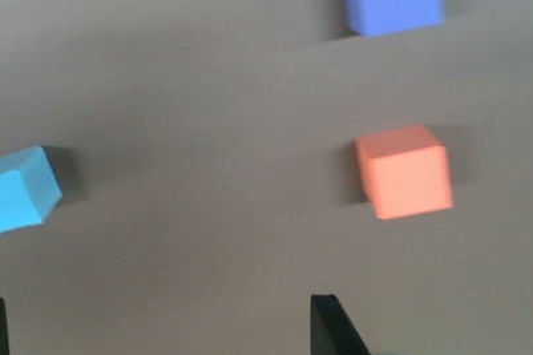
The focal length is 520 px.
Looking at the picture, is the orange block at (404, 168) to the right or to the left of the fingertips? right
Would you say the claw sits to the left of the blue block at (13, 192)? no
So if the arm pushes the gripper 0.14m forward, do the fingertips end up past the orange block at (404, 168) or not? no
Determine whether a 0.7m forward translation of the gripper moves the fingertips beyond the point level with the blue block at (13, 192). yes
